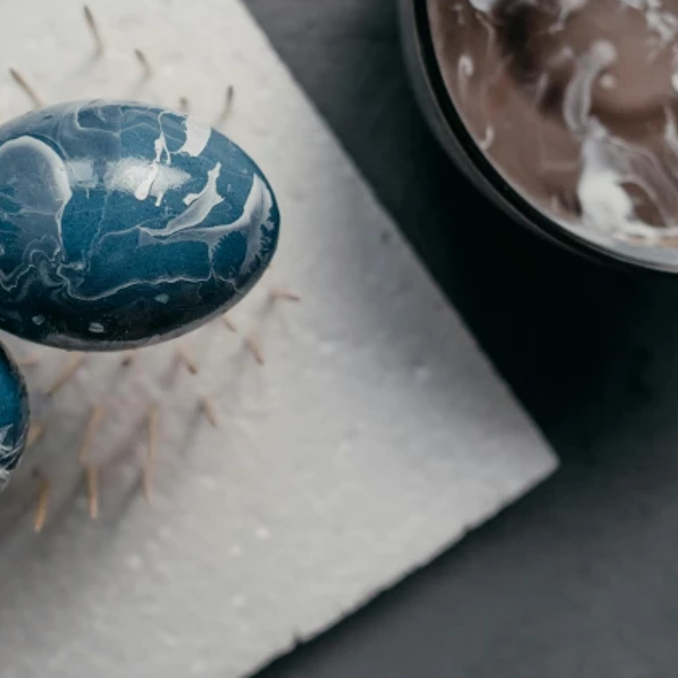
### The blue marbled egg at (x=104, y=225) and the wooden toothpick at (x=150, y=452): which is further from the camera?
The wooden toothpick, by depth.

